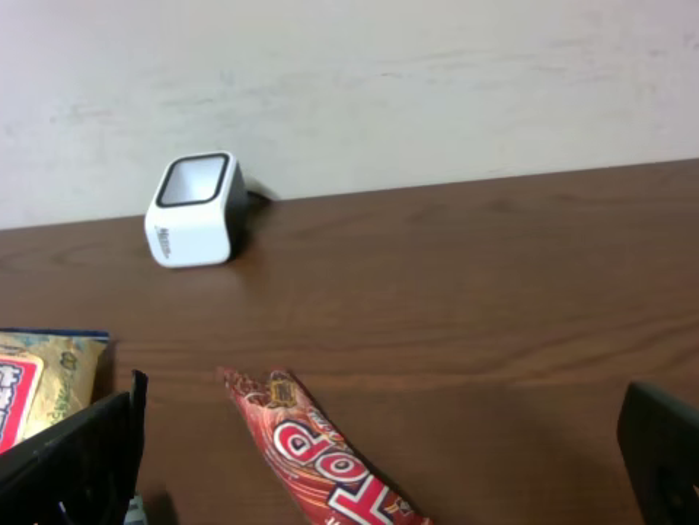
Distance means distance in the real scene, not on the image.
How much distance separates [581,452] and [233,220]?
1.274ft

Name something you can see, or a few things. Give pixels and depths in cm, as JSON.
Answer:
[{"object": "red snack bar", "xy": [325, 452], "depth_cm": 26.0}, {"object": "scanner", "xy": [194, 209], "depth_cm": 47.9}]

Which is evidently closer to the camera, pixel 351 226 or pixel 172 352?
pixel 172 352

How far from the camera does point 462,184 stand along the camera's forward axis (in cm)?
57.0

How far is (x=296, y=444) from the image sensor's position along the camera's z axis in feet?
0.878

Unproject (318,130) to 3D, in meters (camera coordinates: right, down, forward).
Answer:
(-0.037, -0.158, 0.569)

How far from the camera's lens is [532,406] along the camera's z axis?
0.929 feet

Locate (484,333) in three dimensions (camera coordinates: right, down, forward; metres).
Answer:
(0.100, 0.052, 0.346)

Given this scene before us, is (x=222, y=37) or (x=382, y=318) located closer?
(x=382, y=318)

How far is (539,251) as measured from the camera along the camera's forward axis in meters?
0.423

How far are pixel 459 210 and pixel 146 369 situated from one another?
1.126 ft

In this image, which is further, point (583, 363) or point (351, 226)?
point (351, 226)

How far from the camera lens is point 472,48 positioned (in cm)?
50.2

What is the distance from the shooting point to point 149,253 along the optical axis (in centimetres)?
55.2

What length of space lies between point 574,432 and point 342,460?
0.132 m

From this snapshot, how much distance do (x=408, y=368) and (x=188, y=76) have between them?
431 millimetres

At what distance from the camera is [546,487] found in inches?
9.41

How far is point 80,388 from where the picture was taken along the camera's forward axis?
0.325 meters
